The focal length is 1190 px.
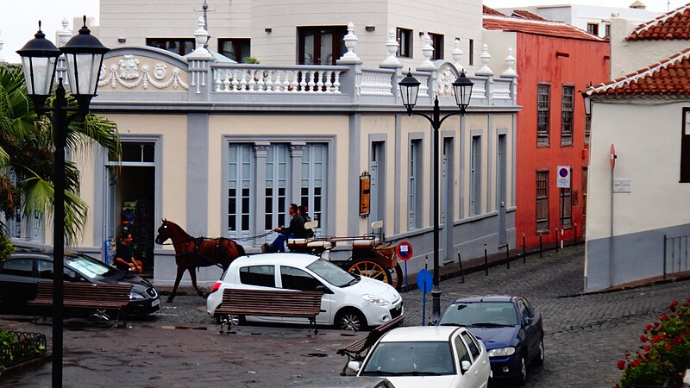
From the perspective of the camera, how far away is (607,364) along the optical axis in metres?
19.6

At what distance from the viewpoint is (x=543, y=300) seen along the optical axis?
94.4ft

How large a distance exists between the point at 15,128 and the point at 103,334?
5.82m

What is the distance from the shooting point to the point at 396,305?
23.5m

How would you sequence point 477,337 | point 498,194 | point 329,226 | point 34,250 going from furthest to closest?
point 498,194 → point 329,226 → point 34,250 → point 477,337

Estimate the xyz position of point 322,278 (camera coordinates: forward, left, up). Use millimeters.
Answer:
(23188, 445, -1653)

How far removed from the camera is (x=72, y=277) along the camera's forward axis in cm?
2388

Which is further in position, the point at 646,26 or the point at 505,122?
the point at 505,122

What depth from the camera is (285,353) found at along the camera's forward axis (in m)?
20.3

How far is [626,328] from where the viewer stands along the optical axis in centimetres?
2308

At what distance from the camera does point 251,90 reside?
28625 mm

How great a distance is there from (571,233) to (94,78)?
3579 centimetres

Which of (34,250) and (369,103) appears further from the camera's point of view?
(369,103)

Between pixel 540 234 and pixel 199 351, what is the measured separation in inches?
1002

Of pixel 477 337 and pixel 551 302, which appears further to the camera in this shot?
pixel 551 302

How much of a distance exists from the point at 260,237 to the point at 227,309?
635 centimetres

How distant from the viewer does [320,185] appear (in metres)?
29.8

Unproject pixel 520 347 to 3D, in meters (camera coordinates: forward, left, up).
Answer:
(18.08, -2.66, -2.32)

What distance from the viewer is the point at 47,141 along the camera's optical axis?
18047mm

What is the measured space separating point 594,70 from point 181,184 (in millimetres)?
25641

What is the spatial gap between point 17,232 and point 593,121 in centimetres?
1466

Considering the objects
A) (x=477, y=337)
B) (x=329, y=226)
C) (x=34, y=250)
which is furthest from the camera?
(x=329, y=226)

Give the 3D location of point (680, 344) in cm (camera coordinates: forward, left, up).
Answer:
(1538, -434, -194)
